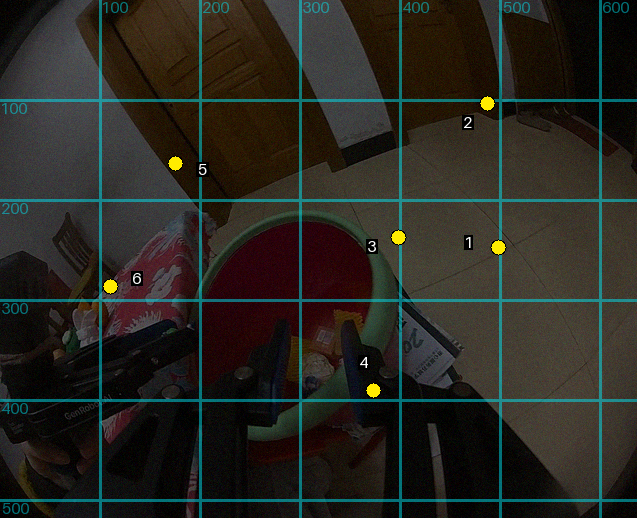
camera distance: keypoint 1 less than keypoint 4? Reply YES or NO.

NO

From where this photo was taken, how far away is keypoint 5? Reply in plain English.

Keypoint 5 sits about 49.8 inches away.

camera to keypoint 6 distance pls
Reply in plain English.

That's 16.8 inches.

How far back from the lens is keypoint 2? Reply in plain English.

Roughly 45.9 inches.

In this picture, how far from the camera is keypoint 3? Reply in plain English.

Estimated at 36.0 inches.

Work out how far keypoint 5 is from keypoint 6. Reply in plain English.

I'd say 45.3 inches.

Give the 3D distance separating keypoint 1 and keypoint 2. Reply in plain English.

approx 54.0 inches

